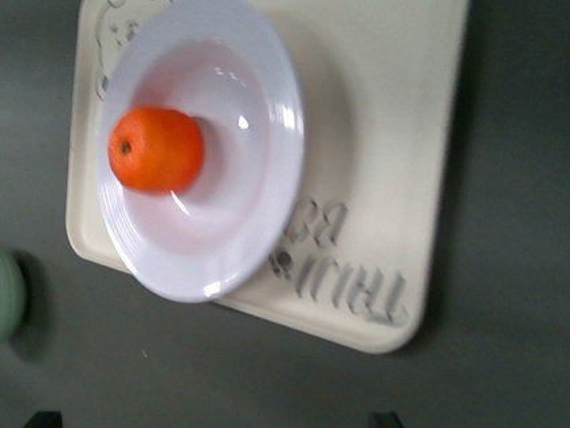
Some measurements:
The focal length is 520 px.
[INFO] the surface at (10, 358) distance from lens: 62.0 centimetres.
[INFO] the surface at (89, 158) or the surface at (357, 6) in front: The surface at (357, 6).
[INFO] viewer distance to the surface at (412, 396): 31.3 centimetres.
